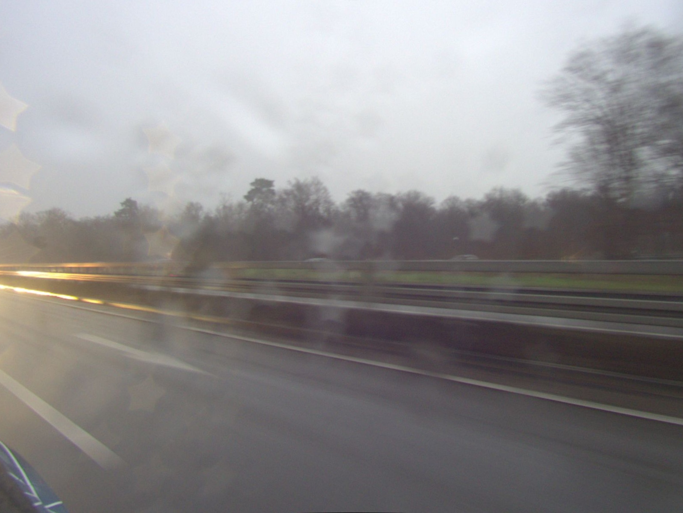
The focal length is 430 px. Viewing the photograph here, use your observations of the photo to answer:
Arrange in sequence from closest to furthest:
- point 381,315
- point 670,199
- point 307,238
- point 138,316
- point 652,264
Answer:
point 652,264 → point 381,315 → point 138,316 → point 670,199 → point 307,238

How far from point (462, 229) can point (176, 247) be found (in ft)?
263

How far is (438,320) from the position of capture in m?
7.83

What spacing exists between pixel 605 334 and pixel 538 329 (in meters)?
0.99

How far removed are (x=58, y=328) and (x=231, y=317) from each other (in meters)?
3.76

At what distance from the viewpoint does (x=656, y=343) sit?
563cm

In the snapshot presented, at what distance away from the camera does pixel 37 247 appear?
2697 centimetres

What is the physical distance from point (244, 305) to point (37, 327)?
15.5 feet

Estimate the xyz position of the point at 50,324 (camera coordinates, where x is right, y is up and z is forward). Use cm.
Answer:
(-709, -161, 1066)

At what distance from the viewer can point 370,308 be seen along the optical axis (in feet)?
33.9

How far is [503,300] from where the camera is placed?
6.73 metres

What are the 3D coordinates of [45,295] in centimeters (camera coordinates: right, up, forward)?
(-1409, -179, 2080)

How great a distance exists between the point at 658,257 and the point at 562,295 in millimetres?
1515

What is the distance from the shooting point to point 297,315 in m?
9.42

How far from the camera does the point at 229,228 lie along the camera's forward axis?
76728 mm

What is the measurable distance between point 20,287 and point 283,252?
4893cm

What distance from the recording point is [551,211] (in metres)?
6.46

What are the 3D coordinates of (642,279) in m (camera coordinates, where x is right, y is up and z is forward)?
(4.05, -0.30, 5.58)

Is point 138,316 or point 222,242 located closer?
point 138,316

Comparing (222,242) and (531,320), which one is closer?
(531,320)

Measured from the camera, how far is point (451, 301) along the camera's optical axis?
7.32 meters

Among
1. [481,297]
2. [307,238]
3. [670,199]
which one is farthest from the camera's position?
[307,238]

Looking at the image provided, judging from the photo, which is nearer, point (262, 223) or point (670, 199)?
point (670, 199)
